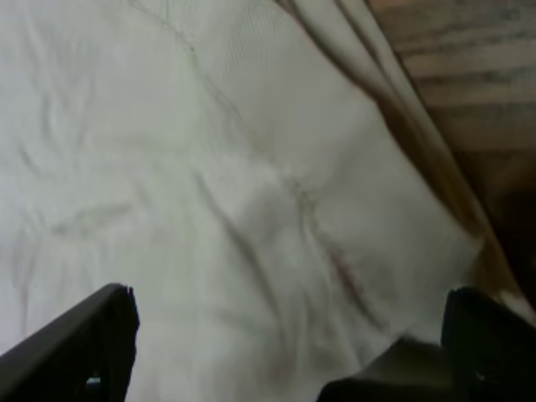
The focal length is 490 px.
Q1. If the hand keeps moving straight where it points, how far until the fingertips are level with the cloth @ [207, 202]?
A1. 40 millimetres

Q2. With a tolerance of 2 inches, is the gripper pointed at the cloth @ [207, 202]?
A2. yes

